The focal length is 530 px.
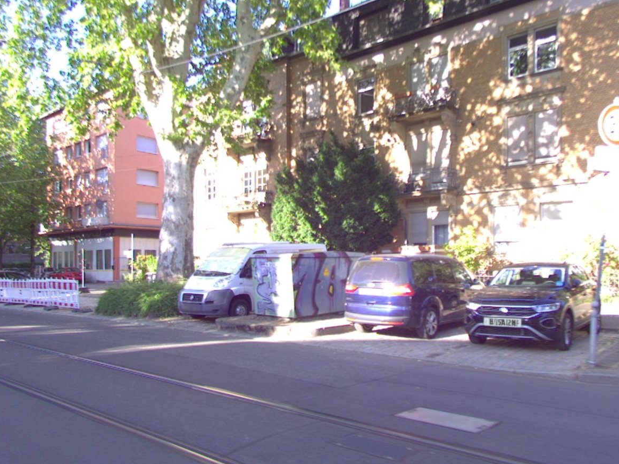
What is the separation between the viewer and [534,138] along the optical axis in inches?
850

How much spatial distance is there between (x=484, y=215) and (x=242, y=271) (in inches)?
493

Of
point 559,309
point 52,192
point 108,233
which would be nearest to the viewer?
point 559,309

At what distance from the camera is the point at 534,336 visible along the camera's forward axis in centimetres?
889

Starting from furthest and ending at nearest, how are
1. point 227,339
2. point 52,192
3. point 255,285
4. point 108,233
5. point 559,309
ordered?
point 52,192
point 108,233
point 255,285
point 227,339
point 559,309

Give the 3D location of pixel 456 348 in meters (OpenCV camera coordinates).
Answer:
(2.75, 2.14, 9.86)

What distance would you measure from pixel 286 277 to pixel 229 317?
9.56 feet

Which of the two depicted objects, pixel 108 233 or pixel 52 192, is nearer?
pixel 108 233

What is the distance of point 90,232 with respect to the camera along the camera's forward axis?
45.1 meters

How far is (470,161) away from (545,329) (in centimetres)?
1549

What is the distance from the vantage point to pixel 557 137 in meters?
20.9

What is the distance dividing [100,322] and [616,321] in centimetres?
1432

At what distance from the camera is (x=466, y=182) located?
919 inches

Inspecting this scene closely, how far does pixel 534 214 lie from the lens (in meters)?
21.3

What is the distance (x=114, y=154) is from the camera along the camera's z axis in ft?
146

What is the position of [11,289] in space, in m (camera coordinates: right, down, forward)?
(-12.79, 2.44, 22.80)

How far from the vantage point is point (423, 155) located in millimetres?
25019

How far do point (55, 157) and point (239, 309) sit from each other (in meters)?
36.0

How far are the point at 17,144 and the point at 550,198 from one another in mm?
33666

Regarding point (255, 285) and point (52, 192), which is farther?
point (52, 192)

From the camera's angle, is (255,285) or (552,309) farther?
(255,285)

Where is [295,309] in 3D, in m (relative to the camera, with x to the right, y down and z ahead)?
(-0.32, 1.75, 12.20)

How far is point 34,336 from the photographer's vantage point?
40.3 ft
